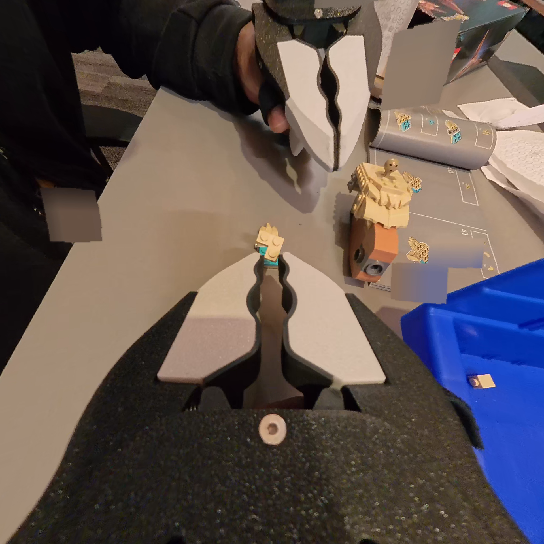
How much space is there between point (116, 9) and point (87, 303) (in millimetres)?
299

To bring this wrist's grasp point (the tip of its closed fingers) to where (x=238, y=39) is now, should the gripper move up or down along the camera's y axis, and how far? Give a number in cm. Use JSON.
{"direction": "up", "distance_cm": 21.1}

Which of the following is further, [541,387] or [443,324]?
[541,387]

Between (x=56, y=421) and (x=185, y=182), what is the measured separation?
0.197 metres

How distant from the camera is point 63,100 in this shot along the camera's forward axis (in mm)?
200

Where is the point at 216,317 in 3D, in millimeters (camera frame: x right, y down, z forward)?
(-20, 16, 83)

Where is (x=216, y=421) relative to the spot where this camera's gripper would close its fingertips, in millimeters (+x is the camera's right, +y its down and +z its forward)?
(-12, 43, -93)

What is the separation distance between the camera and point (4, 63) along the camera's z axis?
0.156m

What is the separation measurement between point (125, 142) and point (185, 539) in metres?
0.479

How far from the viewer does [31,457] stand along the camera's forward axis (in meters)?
0.119

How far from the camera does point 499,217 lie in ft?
0.819

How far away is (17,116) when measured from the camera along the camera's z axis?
0.174m

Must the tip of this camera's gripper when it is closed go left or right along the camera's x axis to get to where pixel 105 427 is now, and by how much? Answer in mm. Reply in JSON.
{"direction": "left", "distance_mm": 39}

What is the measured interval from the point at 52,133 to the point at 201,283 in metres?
0.184

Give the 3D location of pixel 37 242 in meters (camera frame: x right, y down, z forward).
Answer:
(-0.179, -0.023, 0.174)

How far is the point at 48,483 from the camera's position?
11.5 centimetres

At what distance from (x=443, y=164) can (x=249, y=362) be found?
334 millimetres

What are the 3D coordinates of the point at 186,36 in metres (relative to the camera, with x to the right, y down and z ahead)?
(-0.087, -0.240, 0.233)

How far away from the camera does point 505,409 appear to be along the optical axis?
155 millimetres

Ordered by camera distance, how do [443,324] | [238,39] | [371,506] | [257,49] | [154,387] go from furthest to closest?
[238,39]
[257,49]
[443,324]
[154,387]
[371,506]

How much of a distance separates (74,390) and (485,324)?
0.240 m

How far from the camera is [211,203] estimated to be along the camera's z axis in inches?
8.37

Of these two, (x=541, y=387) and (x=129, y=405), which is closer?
(x=129, y=405)

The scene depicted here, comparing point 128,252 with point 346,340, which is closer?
point 346,340

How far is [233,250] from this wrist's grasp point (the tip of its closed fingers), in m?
0.059

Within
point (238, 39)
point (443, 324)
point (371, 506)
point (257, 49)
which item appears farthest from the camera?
point (238, 39)

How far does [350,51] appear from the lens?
16.1 centimetres
